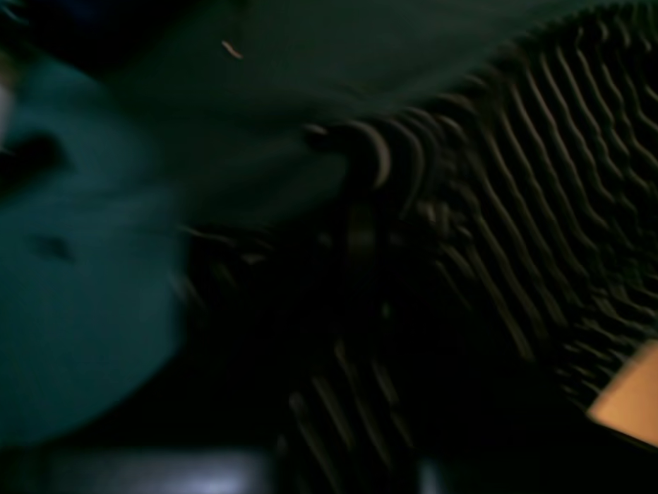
1. Guess how far the point at (390, 20) is from the lens. Report lengths in centimeters.
Approximately 34.1 centimeters.
2. depth from camera for the point at (453, 17)
Report lengths in centimeters.
Approximately 35.9 centimeters.
3. What's the depth of the point at (13, 246) in this frame? Report lengths in centimeters.
Approximately 26.0 centimeters.
4. Tell me the distance between the camera and the point at (10, 261). Report lengths in centimeters.
Approximately 25.9 centimeters.
5. Estimate the distance between the camera and the point at (31, 61). Report lengths in centimeters.
Approximately 26.5 centimeters.
